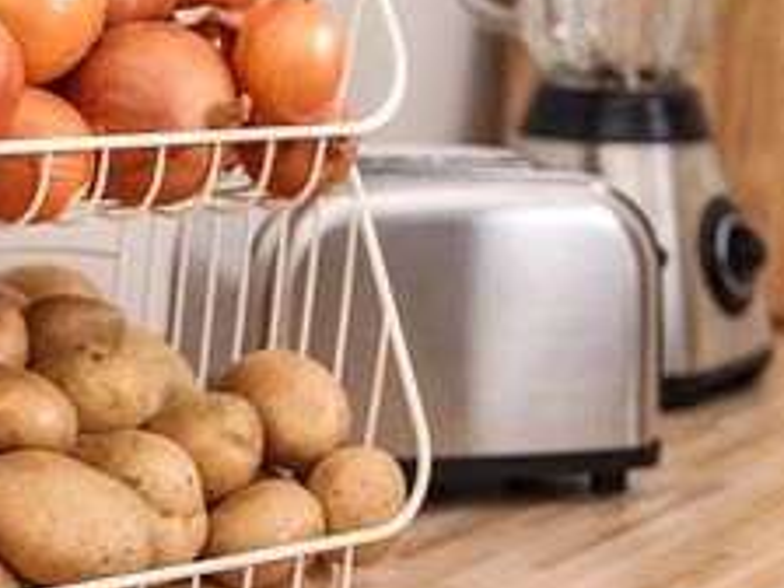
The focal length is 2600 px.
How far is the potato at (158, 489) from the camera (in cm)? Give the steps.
Edges: (99, 432), (190, 562)
Physical size ≈ 6.0 cm
Size in the image = √((190 − 99)² + (562 − 432)²) = 159 px
Depth = focal length × physical size ÷ size in the image = 2600 × 6.0 ÷ 159 = 98.1 cm
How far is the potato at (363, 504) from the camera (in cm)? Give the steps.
Edges: (341, 447), (387, 555)
Physical size ≈ 4.7 cm
Size in the image = √((387 − 341)² + (555 − 447)²) = 117 px
Depth = focal length × physical size ÷ size in the image = 2600 × 4.7 ÷ 117 = 104.4 cm
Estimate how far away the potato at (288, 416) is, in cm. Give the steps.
Edges: (248, 353), (318, 462)
Physical size ≈ 5.3 cm
Size in the image = √((318 − 248)² + (462 − 353)²) = 130 px
Depth = focal length × physical size ÷ size in the image = 2600 × 5.3 ÷ 130 = 106.0 cm
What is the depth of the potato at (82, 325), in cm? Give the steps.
Edges: (28, 346), (128, 322)
Physical size ≈ 4.3 cm
Size in the image = √((128 − 28)² + (346 − 322)²) = 103 px
Depth = focal length × physical size ÷ size in the image = 2600 × 4.3 ÷ 103 = 108.5 cm
